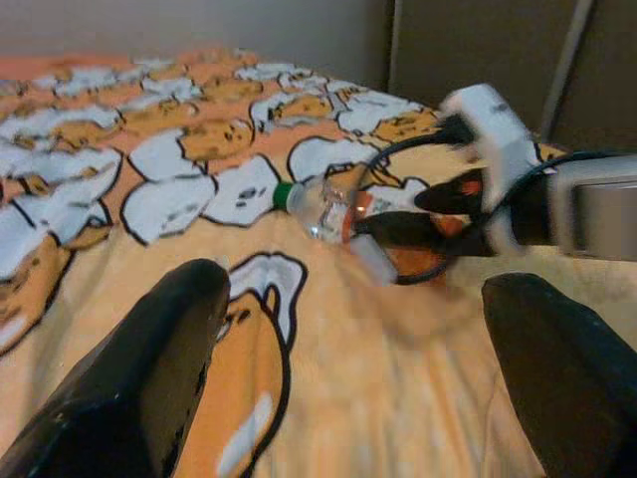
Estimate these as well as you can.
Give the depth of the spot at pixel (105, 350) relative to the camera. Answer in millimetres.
64 millimetres
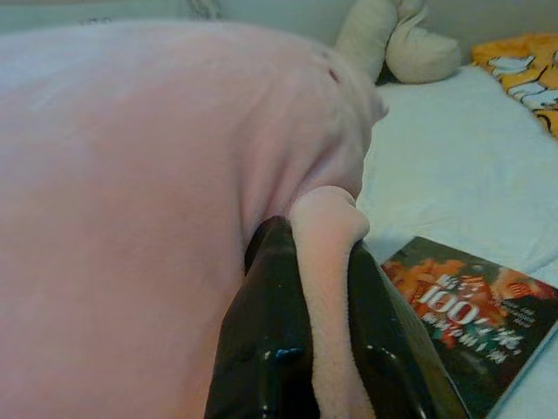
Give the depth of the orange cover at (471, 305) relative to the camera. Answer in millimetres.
328 millimetres
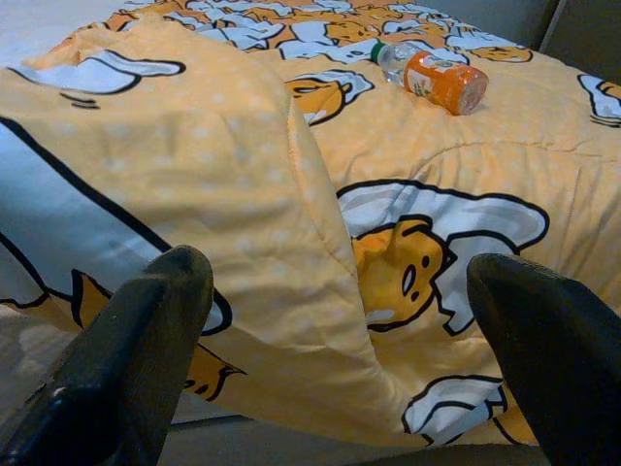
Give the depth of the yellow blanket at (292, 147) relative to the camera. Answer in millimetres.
323 millimetres
